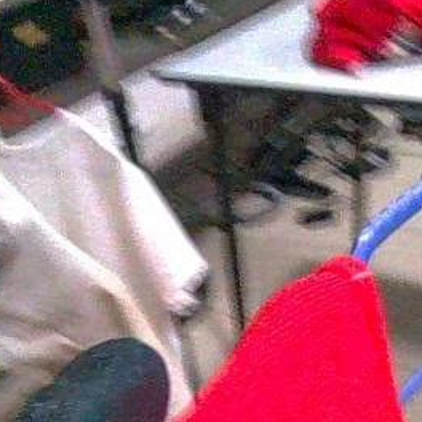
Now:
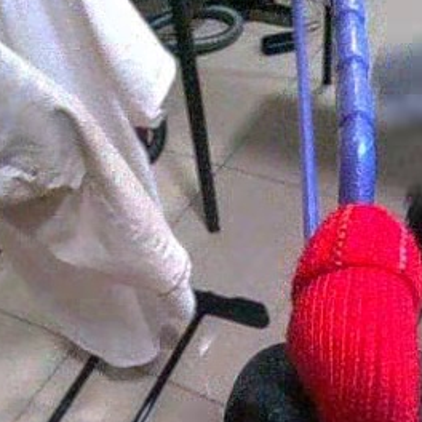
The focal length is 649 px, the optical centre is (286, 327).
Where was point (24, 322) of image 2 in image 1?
out of view
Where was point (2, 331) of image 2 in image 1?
out of view
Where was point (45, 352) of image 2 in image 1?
out of view
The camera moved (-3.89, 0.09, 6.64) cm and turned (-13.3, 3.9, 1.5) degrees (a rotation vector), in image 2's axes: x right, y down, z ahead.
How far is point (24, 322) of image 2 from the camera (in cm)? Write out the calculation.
In image 1: out of view, so can't triangulate
Depth by eye ~ 116.3 cm
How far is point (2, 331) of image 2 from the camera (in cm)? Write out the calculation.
In image 1: out of view, so can't triangulate
Depth by eye ~ 115.4 cm
